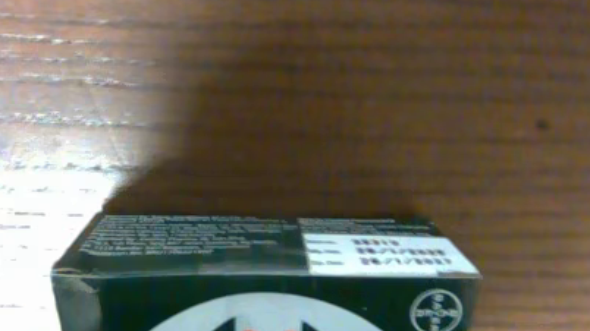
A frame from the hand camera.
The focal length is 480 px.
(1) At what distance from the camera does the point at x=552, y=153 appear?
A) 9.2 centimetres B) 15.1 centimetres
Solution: A) 9.2 centimetres
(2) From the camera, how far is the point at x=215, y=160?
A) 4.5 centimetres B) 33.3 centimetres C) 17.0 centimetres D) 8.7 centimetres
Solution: D) 8.7 centimetres
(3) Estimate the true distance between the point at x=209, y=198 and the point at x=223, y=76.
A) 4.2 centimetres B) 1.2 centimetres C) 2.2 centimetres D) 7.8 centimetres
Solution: C) 2.2 centimetres
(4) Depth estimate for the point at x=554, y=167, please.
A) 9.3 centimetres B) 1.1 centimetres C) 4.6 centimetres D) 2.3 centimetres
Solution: A) 9.3 centimetres
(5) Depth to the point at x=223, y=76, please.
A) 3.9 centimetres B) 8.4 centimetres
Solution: B) 8.4 centimetres
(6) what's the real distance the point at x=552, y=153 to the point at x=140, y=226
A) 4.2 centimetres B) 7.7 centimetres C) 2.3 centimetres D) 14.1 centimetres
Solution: B) 7.7 centimetres
